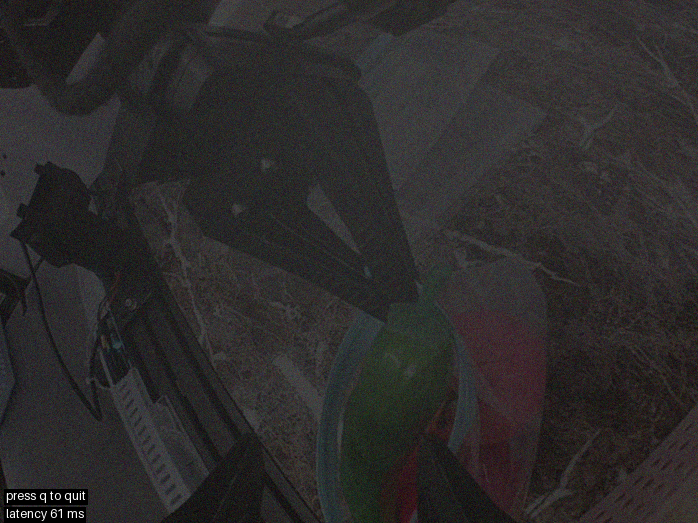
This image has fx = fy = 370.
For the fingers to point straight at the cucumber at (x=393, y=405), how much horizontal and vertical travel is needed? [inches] 0.6 in right and 0.3 in up
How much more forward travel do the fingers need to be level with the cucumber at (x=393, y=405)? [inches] About 0.4 in
